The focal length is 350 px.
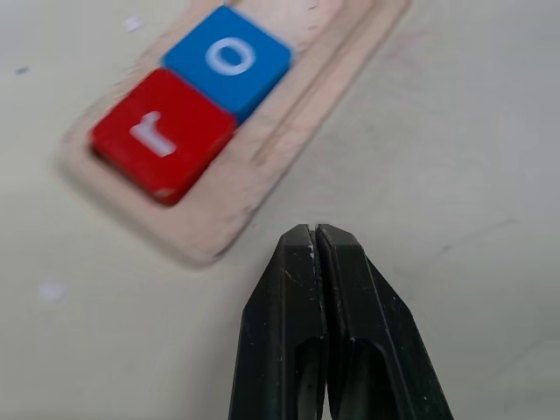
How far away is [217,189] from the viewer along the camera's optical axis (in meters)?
0.10

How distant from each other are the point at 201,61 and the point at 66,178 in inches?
2.05

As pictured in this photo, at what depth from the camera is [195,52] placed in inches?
4.04

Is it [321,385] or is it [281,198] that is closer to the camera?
[321,385]

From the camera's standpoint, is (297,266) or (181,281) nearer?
(297,266)

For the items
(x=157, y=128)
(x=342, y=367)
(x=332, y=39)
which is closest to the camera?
(x=342, y=367)

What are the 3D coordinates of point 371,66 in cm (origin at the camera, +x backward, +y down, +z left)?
(-12.4, -5.2, -3.3)

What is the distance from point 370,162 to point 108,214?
8.2 centimetres

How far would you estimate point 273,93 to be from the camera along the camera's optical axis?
11.0 centimetres

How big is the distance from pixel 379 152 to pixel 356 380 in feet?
0.25

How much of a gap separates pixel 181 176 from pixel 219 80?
31mm

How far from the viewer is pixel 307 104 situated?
0.11 meters

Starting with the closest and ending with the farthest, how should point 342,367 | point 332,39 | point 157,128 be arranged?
point 342,367 → point 157,128 → point 332,39

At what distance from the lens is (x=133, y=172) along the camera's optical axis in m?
0.09

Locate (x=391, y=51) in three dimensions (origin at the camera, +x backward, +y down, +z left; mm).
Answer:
(-127, -59, -41)

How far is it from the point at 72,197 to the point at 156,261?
0.03 meters

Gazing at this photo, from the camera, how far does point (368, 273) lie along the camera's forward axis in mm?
72

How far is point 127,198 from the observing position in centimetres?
9.5

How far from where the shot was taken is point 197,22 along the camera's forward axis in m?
0.12

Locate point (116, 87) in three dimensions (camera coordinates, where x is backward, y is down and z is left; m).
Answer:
(-0.107, -0.039, 0.051)

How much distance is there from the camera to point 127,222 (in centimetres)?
9.8

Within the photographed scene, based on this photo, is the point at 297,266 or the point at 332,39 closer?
the point at 297,266
